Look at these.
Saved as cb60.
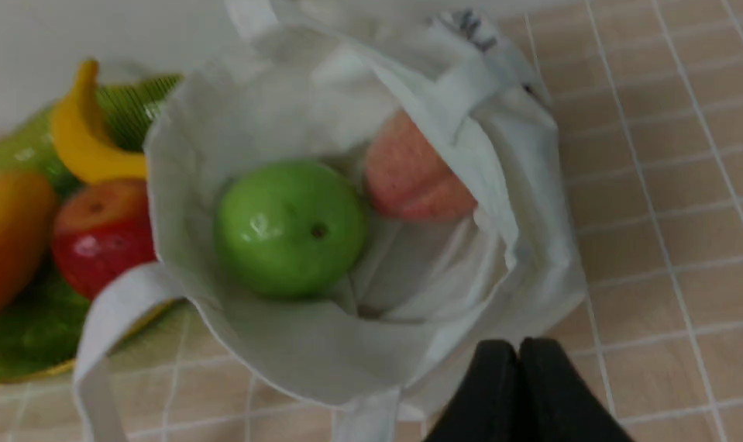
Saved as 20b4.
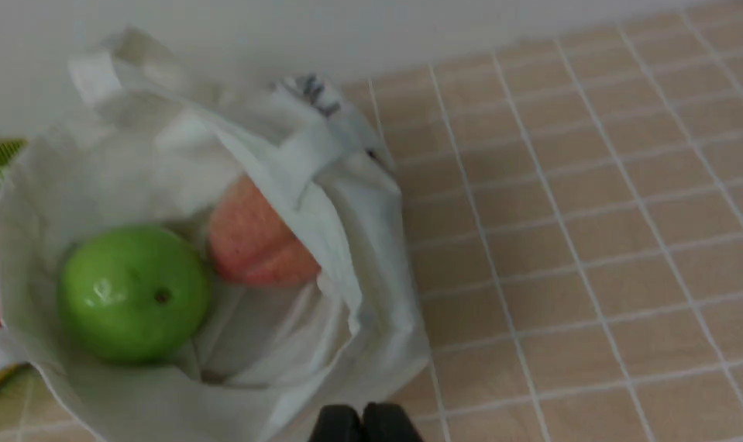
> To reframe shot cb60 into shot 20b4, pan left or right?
right
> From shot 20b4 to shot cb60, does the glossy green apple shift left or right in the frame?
right
